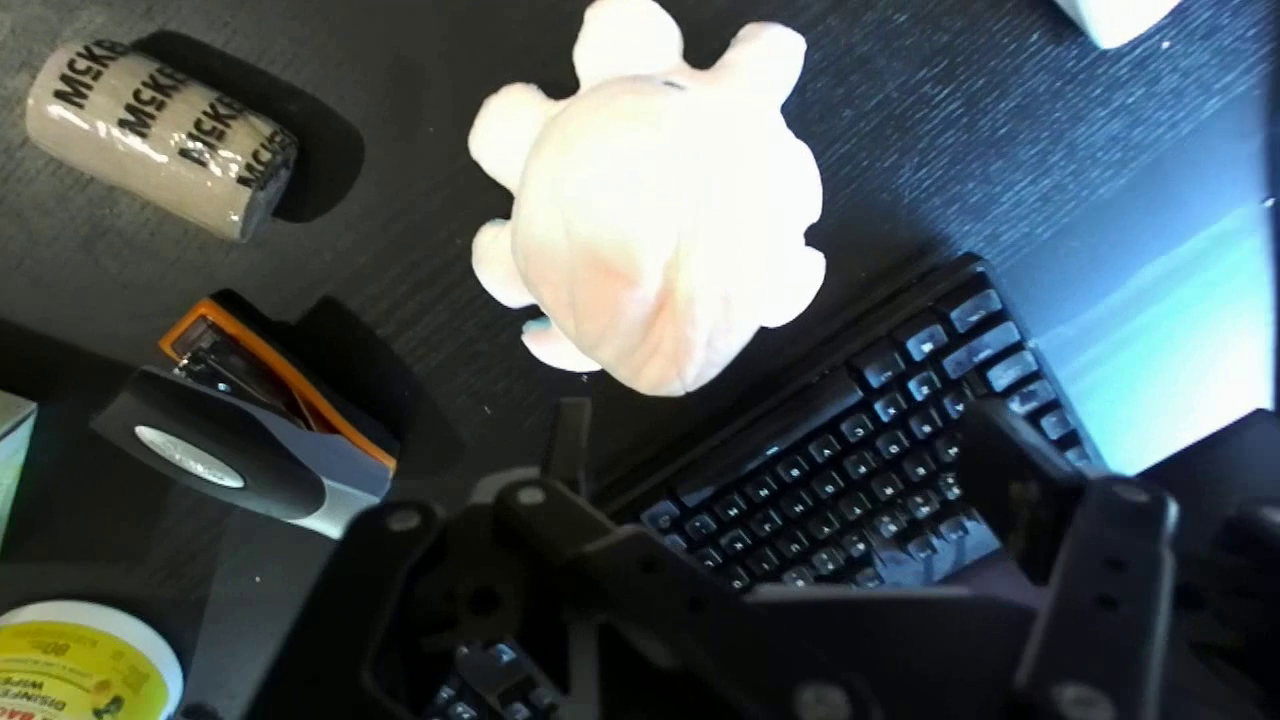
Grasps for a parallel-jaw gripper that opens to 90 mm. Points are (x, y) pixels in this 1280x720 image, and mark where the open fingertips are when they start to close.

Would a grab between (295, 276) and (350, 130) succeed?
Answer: No

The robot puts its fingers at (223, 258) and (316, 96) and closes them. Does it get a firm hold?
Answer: Yes

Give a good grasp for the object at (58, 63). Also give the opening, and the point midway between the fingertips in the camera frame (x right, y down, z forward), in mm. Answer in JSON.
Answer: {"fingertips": [[156, 209], [215, 54]], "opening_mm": 70, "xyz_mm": [-184, -91, 294]}

